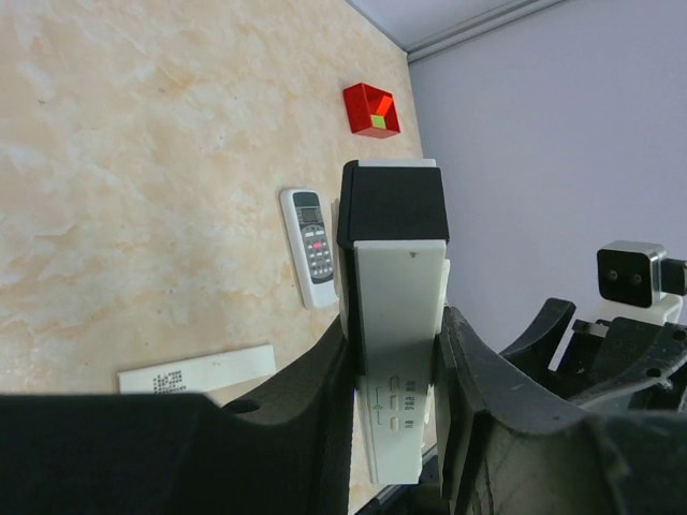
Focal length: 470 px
Prompt: Estimate the left/right move needed to align the gripper with the black end cap near (393, 204). [millimetres] A rough figure will do. Format: JSON Positive means right.
Response: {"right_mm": -2}

